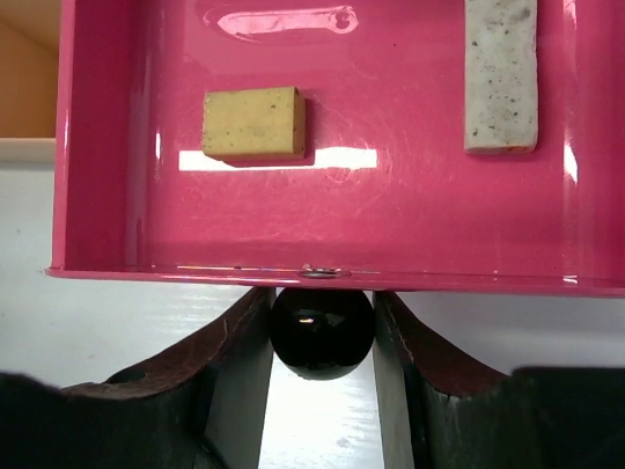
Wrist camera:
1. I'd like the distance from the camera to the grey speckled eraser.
13.5 centimetres
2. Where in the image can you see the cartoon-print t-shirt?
I can't tell, because I don't see any cartoon-print t-shirt.
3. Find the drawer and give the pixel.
(98, 134)
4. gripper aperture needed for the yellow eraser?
2.2 centimetres
